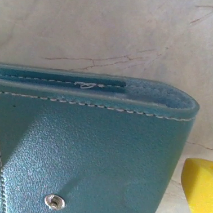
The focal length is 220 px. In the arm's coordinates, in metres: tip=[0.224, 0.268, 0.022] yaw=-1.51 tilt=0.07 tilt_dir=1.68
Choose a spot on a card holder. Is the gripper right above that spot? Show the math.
Card holder: at (89, 142)
Where the gripper would land: (84, 171)
Gap right in the picture ~ 0.002 m
Gap up in the picture ~ 0.022 m
Picture right, in the arm's axes = (cos(yaw), sin(yaw)) = (cos(-1.51), sin(-1.51)) = (0.061, -0.998)
Picture up, in the arm's axes = (-sin(yaw), cos(yaw)) = (0.998, 0.061)
Move = gap right * picture right + gap up * picture up = 0.002 * (0.061, -0.998) + 0.022 * (0.998, 0.061) = (0.022, -0.001) m
Goal = tip + move = (0.224, 0.268) + (0.022, -0.001) = (0.246, 0.267) m
Distance to move = sqrt(0.022**2 + (-0.001)**2) = 0.022 m
Lined up (within 0.02 m)? 0.022 >= 0.02, so no
